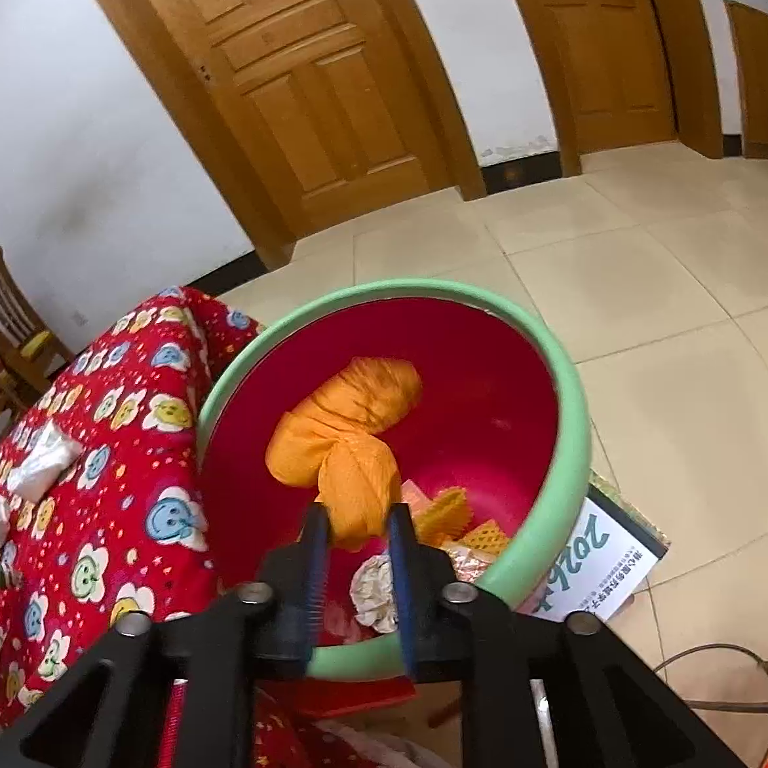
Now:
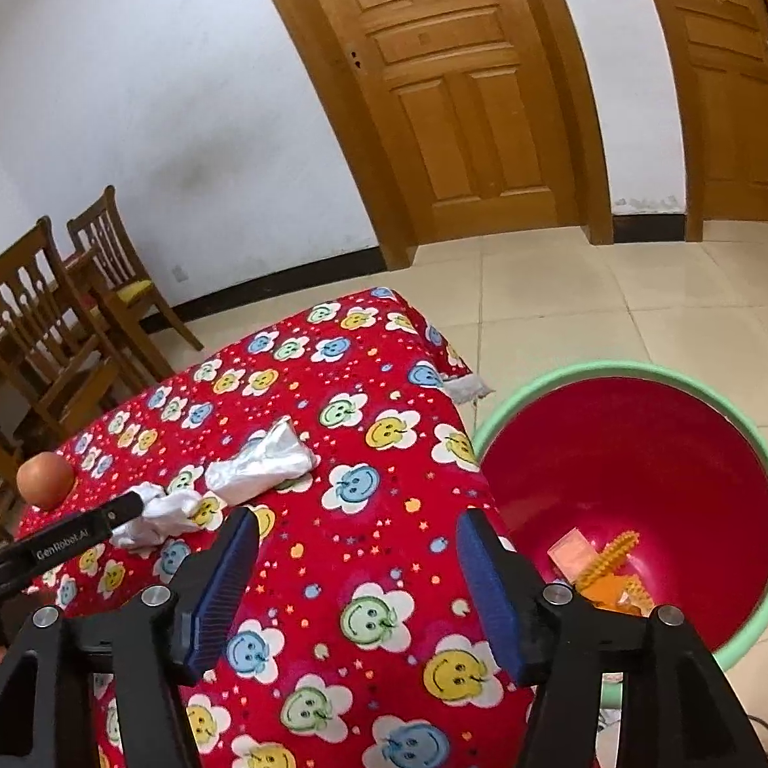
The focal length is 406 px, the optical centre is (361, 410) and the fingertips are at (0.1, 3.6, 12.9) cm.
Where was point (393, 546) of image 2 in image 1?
[103, 509]
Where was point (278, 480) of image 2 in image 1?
[55, 473]
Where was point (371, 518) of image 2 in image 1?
[98, 489]
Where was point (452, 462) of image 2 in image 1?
[154, 427]
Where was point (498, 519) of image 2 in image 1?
[179, 473]
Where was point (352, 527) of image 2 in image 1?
[87, 500]
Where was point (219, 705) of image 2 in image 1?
[21, 667]
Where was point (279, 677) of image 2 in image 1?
[44, 635]
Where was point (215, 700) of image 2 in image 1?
[20, 663]
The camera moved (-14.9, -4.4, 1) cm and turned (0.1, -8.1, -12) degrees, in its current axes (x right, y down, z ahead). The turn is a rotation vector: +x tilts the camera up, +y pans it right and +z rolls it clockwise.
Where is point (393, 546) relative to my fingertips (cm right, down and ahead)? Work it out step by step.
Same point in image 1: (103, 509)
Lens distortion: too large to triangulate
Estimated depth ≈ 21.0 cm
Right of the camera ≈ 1.7 cm
Down from the camera ≈ 7.3 cm
Offset = (right, down, depth) - fingertips = (1.7, 7.3, 21.0) - (0.1, 3.6, 12.9) = (1.6, 3.7, 8.1) cm
If I closed now, would that point be between the fingertips? no
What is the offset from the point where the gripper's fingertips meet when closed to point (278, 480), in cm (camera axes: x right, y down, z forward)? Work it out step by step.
Same point in image 1: (55, 473)
Lens distortion: too large to triangulate
Estimated depth ≈ 25.8 cm
Right of the camera = (x - centre x) * depth / focal length = (278 - 361) * 25.8 / 406 = -5.3 cm
Down from the camera = (y - centre y) * depth / focal length = (480 - 410) * 25.8 / 406 = 4.4 cm
Offset = (right, down, depth) - fingertips = (-5.3, 4.4, 25.8) - (0.1, 3.6, 12.9) = (-5.4, 0.8, 12.9) cm
If I closed now, would that point be between the fingertips? no
